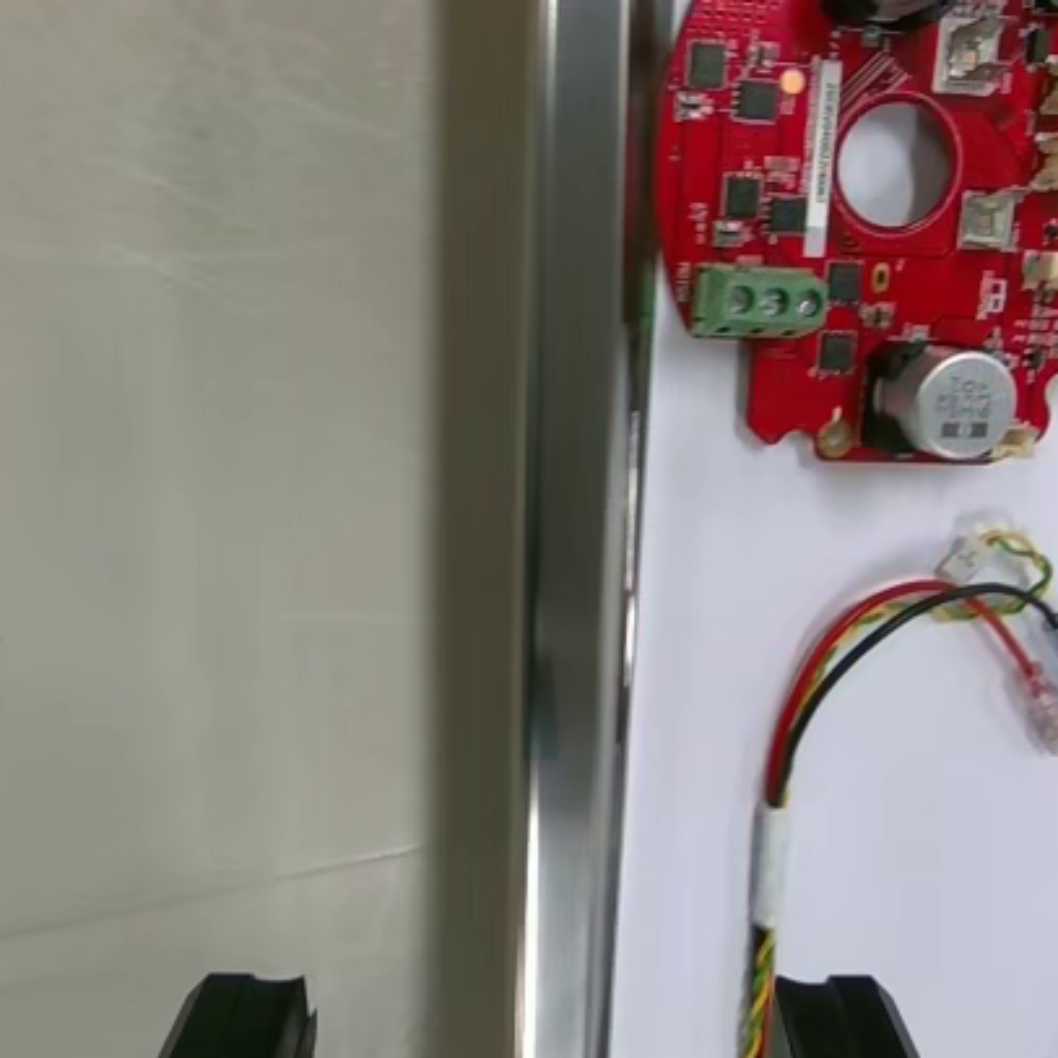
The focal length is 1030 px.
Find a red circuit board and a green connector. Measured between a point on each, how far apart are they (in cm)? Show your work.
Red circuit board: at (775, 22), depth: about 14.7 cm
Green connector: at (721, 297), depth: about 15.2 cm
Difference across the image: about 4.0 cm
Depth difference = 15.2 - 14.7 = 0.5 cm
Straight-line distance = sqrt(difference across the image^2 + depth difference^2) = sqrt(4.0^2 + 0.5^2) = 4.0 cm
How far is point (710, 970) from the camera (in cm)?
18.9
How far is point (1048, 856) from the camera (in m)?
0.208
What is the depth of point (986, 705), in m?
0.195
